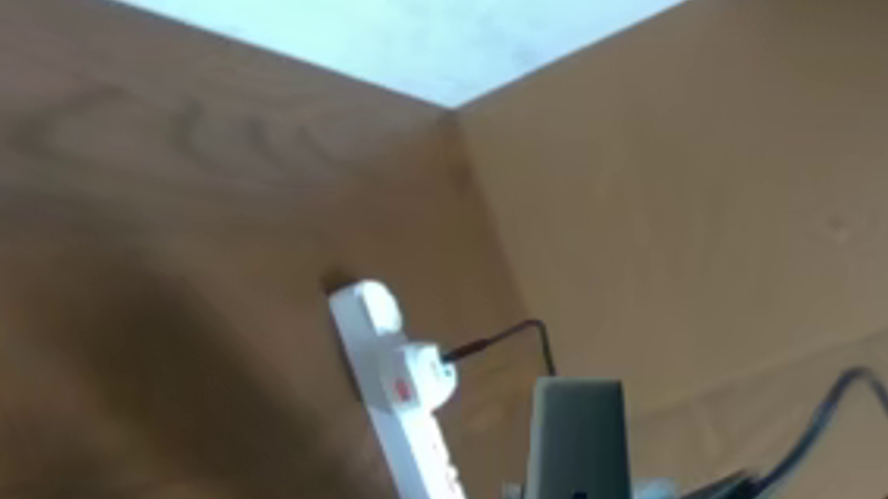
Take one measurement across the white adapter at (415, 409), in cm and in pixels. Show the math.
Real size ≈ 5.7 cm
Edge pixels: (375, 425), (445, 398)
Apparent size = sqrt((445 - 375)^2 + (425 - 398)^2) = 75 px
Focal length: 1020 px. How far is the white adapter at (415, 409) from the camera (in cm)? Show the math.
Depth = focal length * real size / apparent size = 1020 * 5.7 / 75 = 77.5 cm
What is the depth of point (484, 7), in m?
0.920
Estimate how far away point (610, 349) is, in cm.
116.6
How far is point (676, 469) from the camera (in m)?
1.142
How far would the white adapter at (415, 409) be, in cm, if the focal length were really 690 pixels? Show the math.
Depth = focal length * real size / apparent size = 690 * 5.7 / 75 = 52.4 cm
